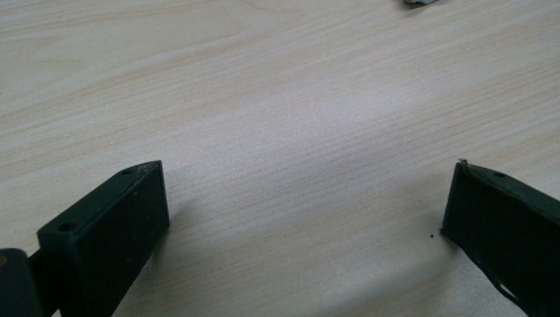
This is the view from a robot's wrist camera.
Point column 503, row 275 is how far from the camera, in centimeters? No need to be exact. About 7 cm.
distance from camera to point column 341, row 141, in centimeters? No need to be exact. About 11 cm.
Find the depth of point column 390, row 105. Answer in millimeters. About 121 mm.
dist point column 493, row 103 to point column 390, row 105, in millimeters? About 44 mm.
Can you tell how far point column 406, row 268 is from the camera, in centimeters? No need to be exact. About 9 cm.
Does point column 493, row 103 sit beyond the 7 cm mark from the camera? Yep.
